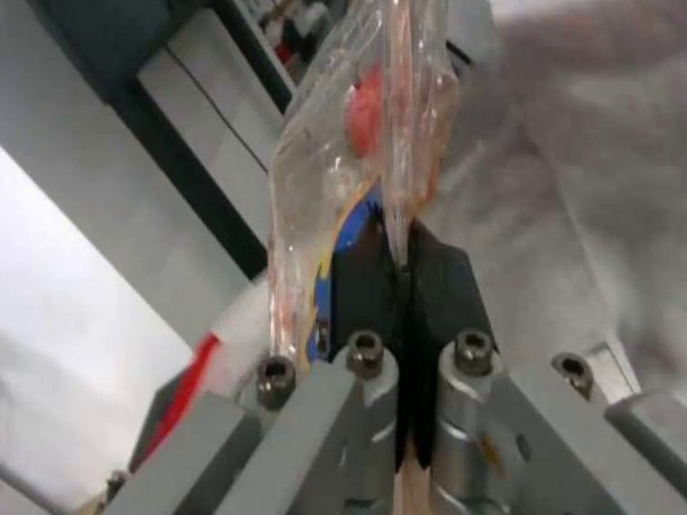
Relative to the camera, the surface at [19, 398] sits at a depth of 87cm.
A string stretched from the surface at [176, 303] to the surface at [11, 405] would measure 41cm.
Measured in 3D, the distance from the surface at [208, 175] to the surface at [349, 216] is 69cm.
From where the picture was taken, the surface at [349, 216] is about 14cm away.
The surface at [65, 359] appears at a camera distance of 81cm.
